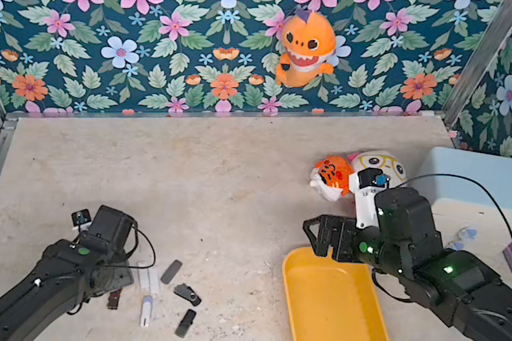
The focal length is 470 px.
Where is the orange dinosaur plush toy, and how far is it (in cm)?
(308, 43), 98.1 cm
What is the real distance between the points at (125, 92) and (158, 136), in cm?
14.6
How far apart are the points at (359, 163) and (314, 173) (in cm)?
10.1
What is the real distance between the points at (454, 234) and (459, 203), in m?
0.088
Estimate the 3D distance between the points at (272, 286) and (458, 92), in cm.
69.7
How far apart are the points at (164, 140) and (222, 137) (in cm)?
14.5
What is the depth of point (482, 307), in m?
0.522
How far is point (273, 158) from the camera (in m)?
1.140
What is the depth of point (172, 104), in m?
1.241
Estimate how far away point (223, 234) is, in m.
1.011
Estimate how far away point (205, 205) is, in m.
1.053
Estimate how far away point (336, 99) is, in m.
1.236
